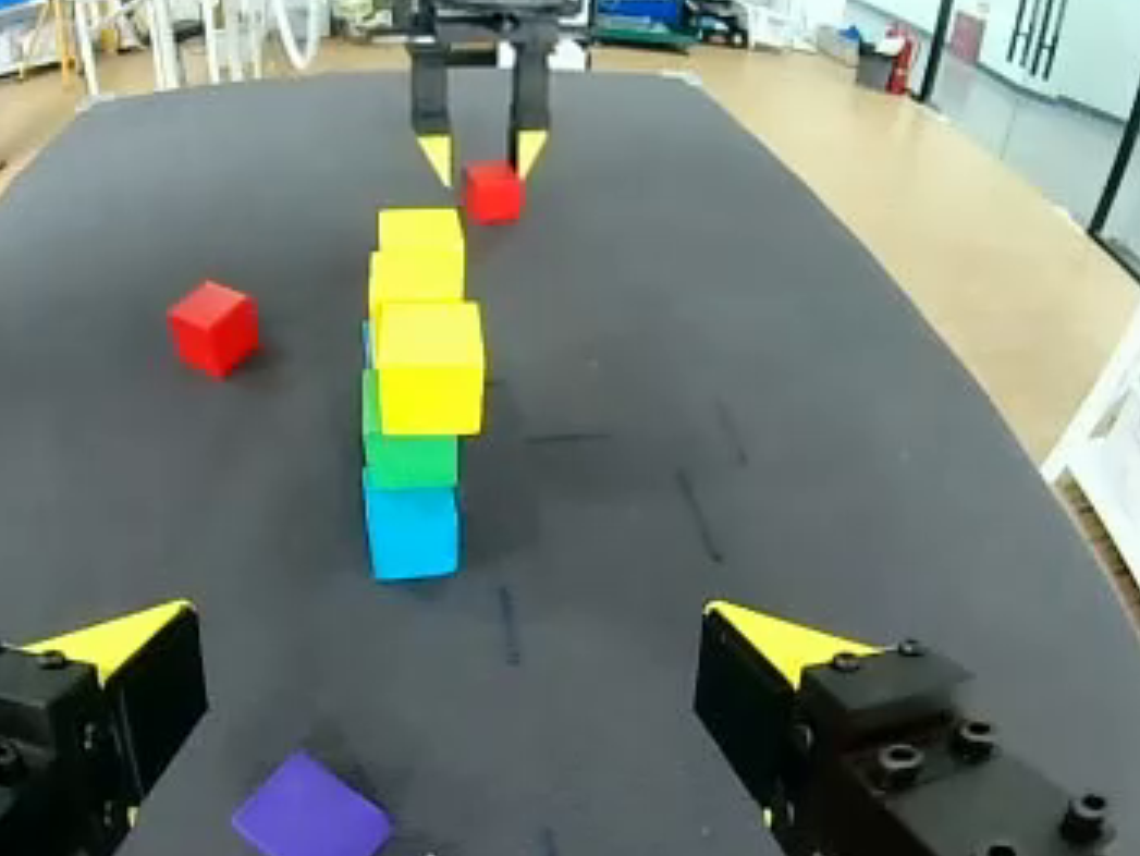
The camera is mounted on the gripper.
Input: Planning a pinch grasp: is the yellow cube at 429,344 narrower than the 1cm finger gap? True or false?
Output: False.
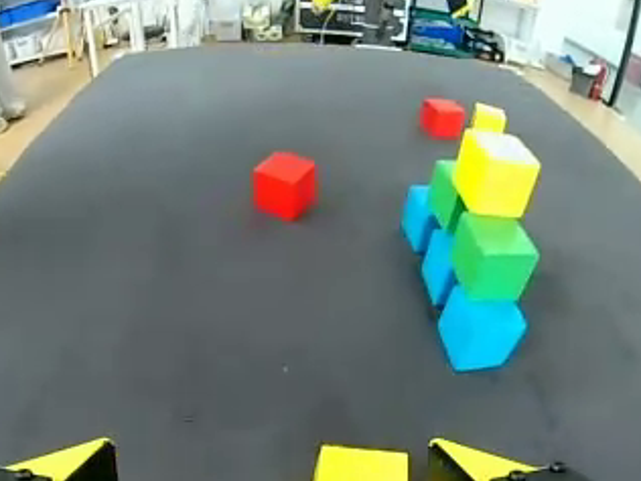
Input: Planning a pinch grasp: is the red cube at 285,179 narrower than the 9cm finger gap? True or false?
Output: True.
